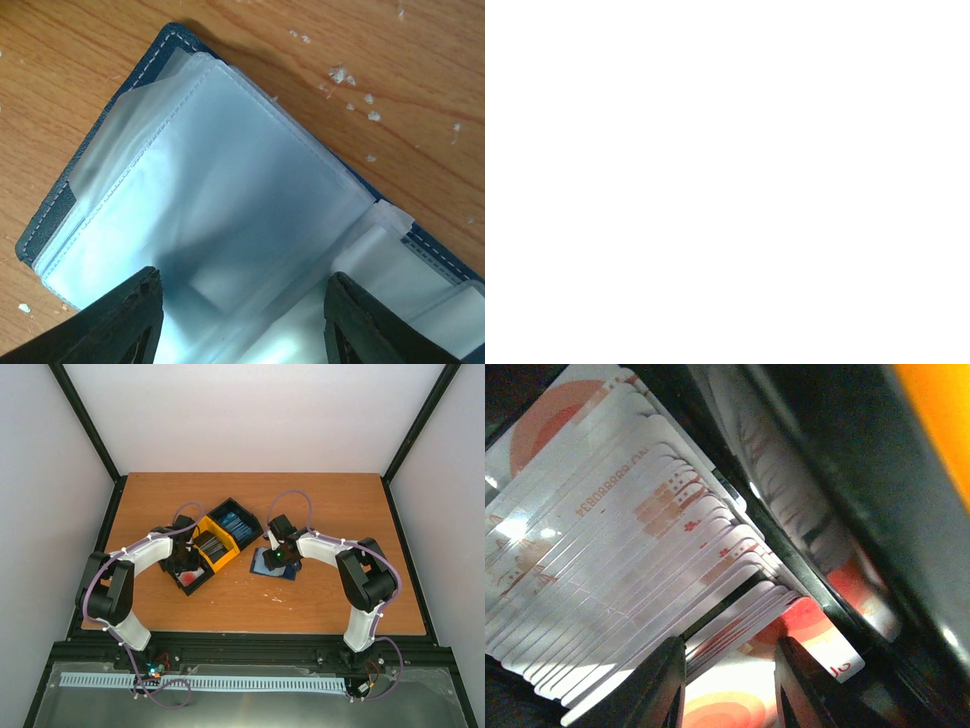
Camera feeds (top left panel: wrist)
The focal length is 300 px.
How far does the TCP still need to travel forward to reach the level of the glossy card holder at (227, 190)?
0.5 in.
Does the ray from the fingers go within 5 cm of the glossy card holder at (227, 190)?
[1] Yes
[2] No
[1] Yes
